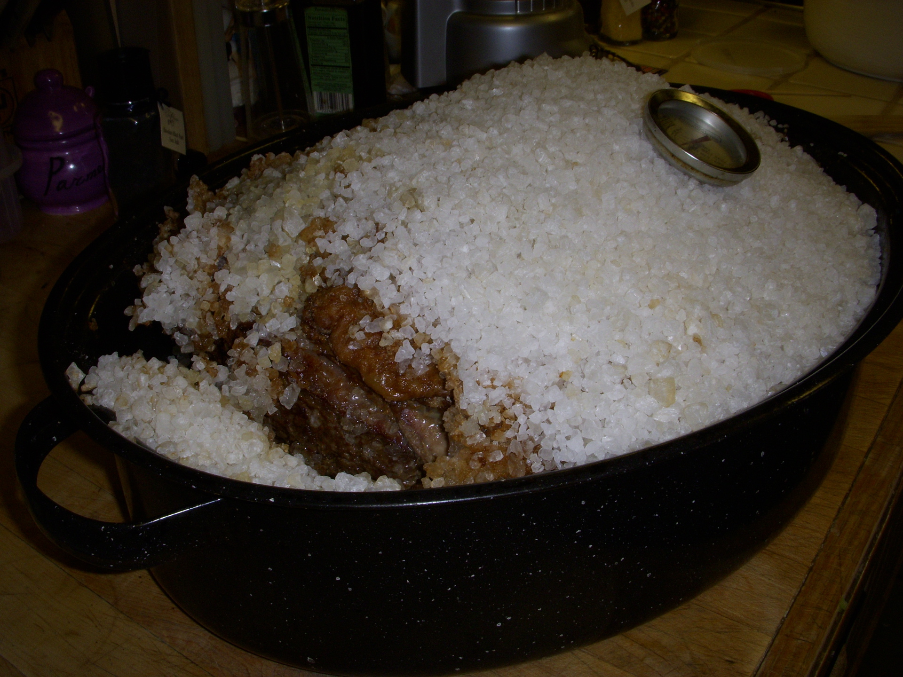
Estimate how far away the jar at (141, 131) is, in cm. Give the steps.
Endpoints: (124, 47), (145, 197)
Real span ≈ 10.6 cm
Span in pixels = sqrt((145 - 124)^2 + (197 - 47)^2) = 151 px
Focal length ≈ 990 px
Depth = focal length * real span / span in pixels = 990 * 10.6 / 151 = 69.5 cm
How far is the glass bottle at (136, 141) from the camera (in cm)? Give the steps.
Endpoints: (125, 47), (145, 197)
Real span ≈ 10.5 cm
Span in pixels = sqrt((145 - 125)^2 + (197 - 47)^2) = 151 px
Depth = focal length * real span / span in pixels = 990 * 10.5 / 151 = 68.8 cm
